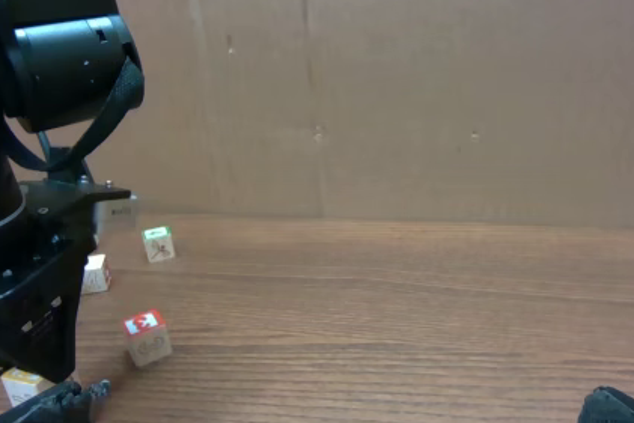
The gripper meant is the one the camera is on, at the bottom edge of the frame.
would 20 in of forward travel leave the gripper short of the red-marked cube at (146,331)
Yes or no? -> no
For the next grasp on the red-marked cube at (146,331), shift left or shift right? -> left
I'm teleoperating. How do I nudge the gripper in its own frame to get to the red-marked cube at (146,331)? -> left 6.5 in, down 6.5 in, forward 9.9 in
